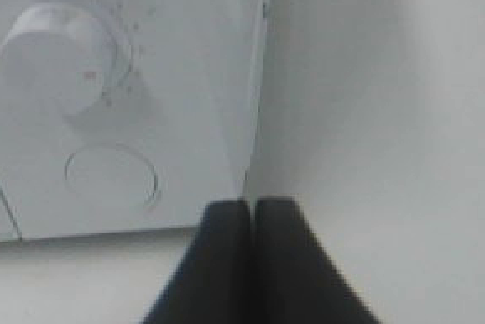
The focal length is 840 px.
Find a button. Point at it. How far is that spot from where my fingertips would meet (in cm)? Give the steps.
Where the fingertips would meet: pixel (237, 260), depth ≈ 12.0 cm
Button: pixel (111, 175), depth ≈ 32.4 cm
Forward = object depth - fingertip depth = 32.4 - 12.0 = 20.4 cm
Right of the fingertips ≈ -4.8 cm
Down from the fingertips ≈ 2.0 cm
Total distance = √(forward² + right² + down²) = √(20.4² + (-4.8)² + 2.0²) = 21.1 cm
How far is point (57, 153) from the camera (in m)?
0.32
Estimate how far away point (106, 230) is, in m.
0.34
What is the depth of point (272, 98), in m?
0.42
